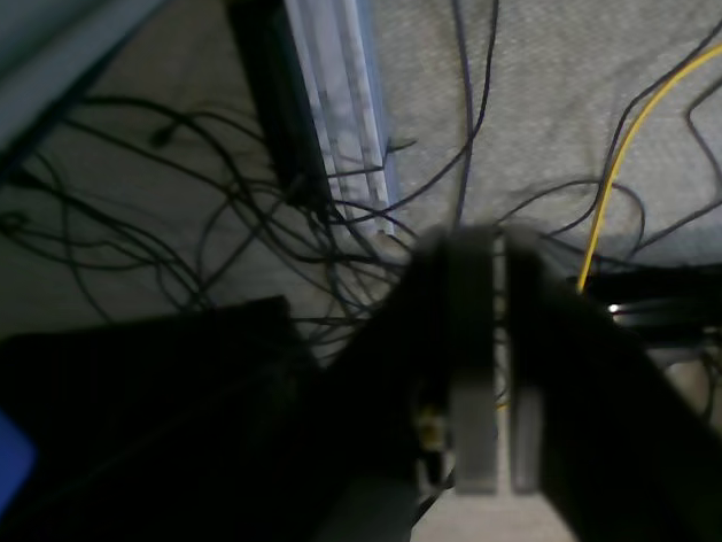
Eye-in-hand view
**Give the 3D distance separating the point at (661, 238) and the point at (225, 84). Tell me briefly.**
480 millimetres or so.

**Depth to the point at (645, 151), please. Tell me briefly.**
609 millimetres from the camera.

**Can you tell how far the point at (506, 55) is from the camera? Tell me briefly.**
About 576 millimetres.

